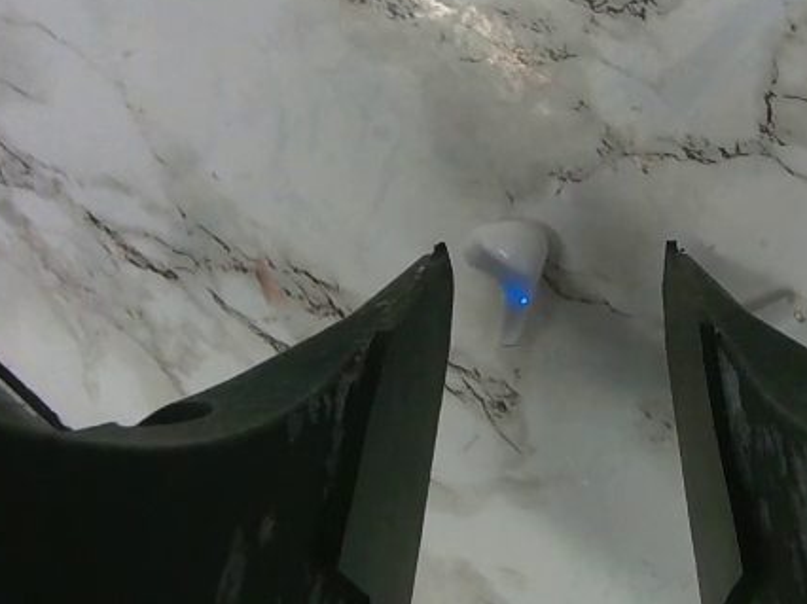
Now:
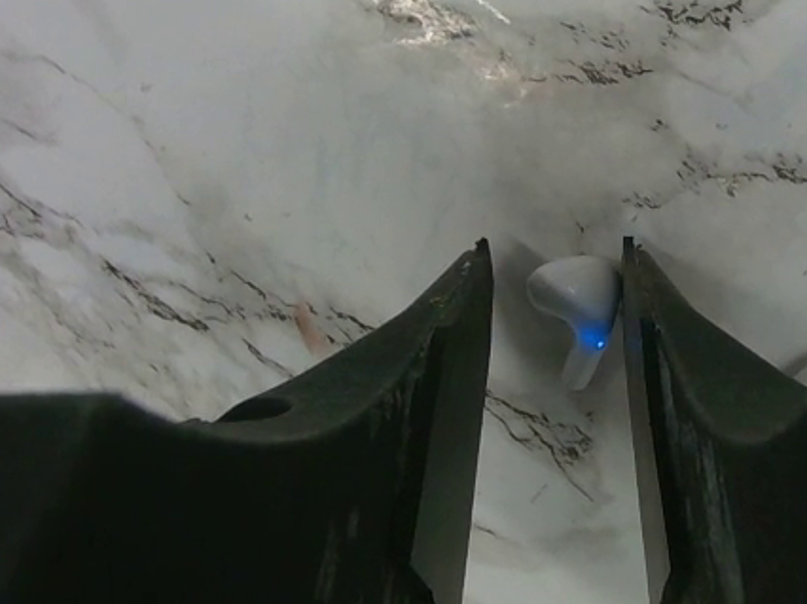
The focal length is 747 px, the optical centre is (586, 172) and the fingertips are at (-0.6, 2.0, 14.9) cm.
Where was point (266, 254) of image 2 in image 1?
[230, 211]
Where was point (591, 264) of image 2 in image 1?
[522, 228]
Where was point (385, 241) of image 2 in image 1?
[337, 203]
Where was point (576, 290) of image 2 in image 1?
[507, 252]
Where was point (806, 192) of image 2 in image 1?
[712, 172]
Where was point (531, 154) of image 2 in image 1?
[467, 127]
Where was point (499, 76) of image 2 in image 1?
[440, 55]
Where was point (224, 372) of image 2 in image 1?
[192, 318]
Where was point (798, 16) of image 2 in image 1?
[706, 10]
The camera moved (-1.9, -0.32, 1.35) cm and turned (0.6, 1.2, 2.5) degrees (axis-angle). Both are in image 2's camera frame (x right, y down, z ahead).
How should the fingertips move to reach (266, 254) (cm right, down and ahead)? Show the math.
Match in image 1: (230, 211)
Lens distortion: small
Corrected for the turn = (230, 211) rotated by (-0.6, -1.2, -2.5) degrees = (213, 235)
Shift in x = 213 − 266 = -53 px
Pixels from centre = 213 − 586 = -373 px
Depth = (focal length × move right − pixels from centre × move ahead) / shift = (747 × (-1.9) − (-373) × 1.35) / (-53) = (-1419.3 − (-503.55)) / (-53) = -915.75 / (-53) = 17.3 cm
Right of the camera = (x − centre x) × depth / focal length = (266 − 586) × 17.3 / 747 = -7.4 cm
Down from the camera = (y − centre y) × depth / focal length = (254 − 172) × 17.3 / 747 = 1.9 cm
Offset = (right, down, depth) − fingertips = (-7.4, 1.9, 17.3) − (-0.6, 2.0, 14.9) = (-6.8, -0.1, 2.4) cm
Between the fingers? no
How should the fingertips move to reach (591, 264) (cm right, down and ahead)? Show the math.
Match in image 1: (522, 228)
Lens distortion: small
Corrected for the turn = (522, 228) rotated by (-0.6, -1.2, -2.5) degrees = (509, 239)
Shift in x = 509 − 591 = -82 px
Pixels from centre = 509 − 586 = -77 px
Depth = (focal length × move right − pixels from centre × move ahead) / shift = (747 × (-1.9) − (-77) × 1.35) / (-82) = (-1419.3 − (-103.95)) / (-82) = -1315.35 / (-82) = 16.0 cm
Right of the camera = (x − centre x) × depth / focal length = (591 − 586) × 16.0 / 747 = 0.1 cm
Down from the camera = (y − centre y) × depth / focal length = (264 − 172) × 16.0 / 747 = 2.0 cm
Offset = (right, down, depth) − fingertips = (0.1, 2.0, 16.0) − (-0.6, 2.0, 14.9) = (0.7, 0.0, 1.1) cm
Between the fingers? maybe
